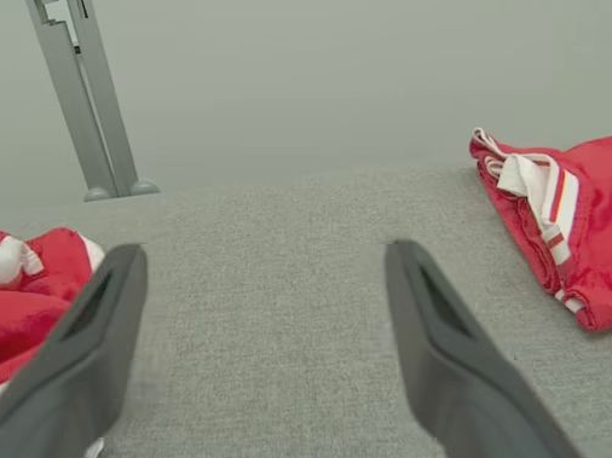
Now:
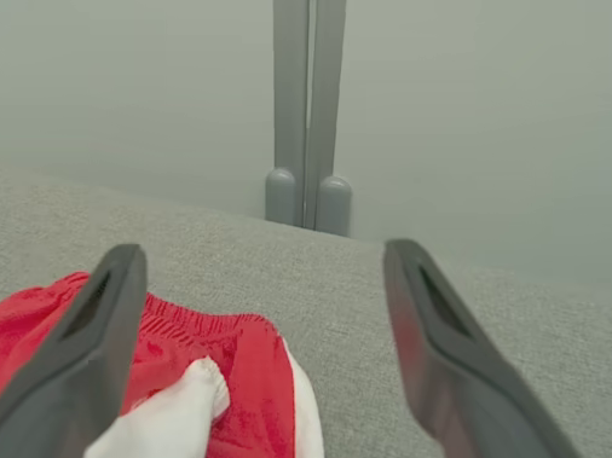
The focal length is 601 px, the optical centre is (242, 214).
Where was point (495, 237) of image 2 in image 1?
[277, 189]
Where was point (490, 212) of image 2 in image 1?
[266, 170]
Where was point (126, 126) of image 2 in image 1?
out of view
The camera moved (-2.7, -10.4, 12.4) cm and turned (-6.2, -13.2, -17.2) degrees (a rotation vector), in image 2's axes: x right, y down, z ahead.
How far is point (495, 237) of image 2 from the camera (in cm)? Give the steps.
Match in image 1: (277, 189)
Lens distortion: small
Corrected for the turn = (277, 189) rotated by (6.2, 13.2, 17.2) degrees = (436, 155)
Shift in y = 155 - 237 = -82 px
Pixels from centre = 155 - 214 = -59 px
Depth = (focal length * move down - pixels from centre * move ahead) / shift = (601 * (-10.4) - (-59) * 12.4) / (-82) = (-6250.4 - (-731.6)) / (-82) = -5518.8 / (-82) = 67.3 cm
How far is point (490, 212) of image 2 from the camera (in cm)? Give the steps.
Match in image 1: (266, 170)
Lens distortion: small
Corrected for the turn = (266, 170) rotated by (6.2, 13.2, 17.2) degrees = (431, 133)
Shift in y = 133 - 212 = -79 px
Pixels from centre = 133 - 214 = -81 px
Depth = (focal length * move down - pixels from centre * move ahead) / shift = (601 * (-10.4) - (-81) * 12.4) / (-79) = (-6250.4 - (-1004.4)) / (-79) = -5246 / (-79) = 66.4 cm
